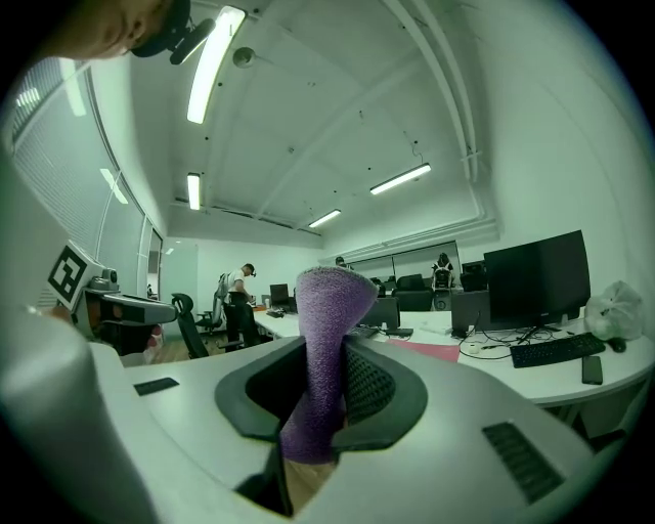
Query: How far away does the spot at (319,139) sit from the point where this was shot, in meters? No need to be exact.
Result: The spot at (319,139) sits about 2.07 meters away.
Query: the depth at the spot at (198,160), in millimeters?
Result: 2234 millimeters or so.
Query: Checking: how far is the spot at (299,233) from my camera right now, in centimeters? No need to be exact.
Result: I'd say 559 centimeters.
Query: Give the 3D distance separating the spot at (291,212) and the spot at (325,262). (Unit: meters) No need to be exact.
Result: Best guess: 2.24 meters.
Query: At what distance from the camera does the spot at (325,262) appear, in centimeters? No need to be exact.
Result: Approximately 579 centimeters.
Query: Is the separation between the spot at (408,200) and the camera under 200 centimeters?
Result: no
